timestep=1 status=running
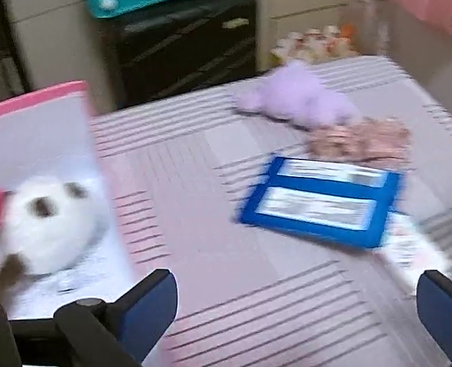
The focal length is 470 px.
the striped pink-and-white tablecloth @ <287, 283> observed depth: 35.7 centimetres.
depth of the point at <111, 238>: 38.8 centimetres.
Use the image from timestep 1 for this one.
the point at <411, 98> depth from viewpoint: 51.2 centimetres.
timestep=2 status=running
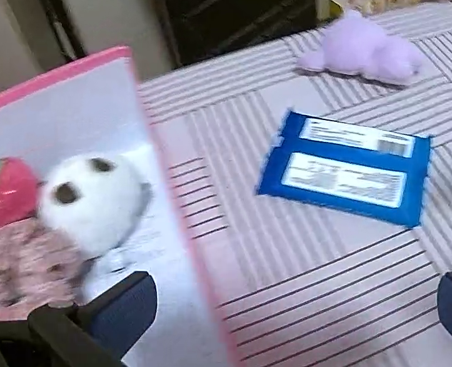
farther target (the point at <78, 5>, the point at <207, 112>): The point at <78, 5>.
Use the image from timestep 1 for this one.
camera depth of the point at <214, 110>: 50.3 centimetres.
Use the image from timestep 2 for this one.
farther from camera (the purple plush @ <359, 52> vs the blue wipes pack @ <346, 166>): The purple plush.
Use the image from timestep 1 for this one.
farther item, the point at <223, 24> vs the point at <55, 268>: The point at <223, 24>.
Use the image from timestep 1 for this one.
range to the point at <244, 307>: 34.5 centimetres.
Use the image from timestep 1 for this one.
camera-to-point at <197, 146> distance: 46.5 centimetres.
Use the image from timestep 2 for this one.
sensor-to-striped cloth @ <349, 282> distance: 31.4 centimetres.
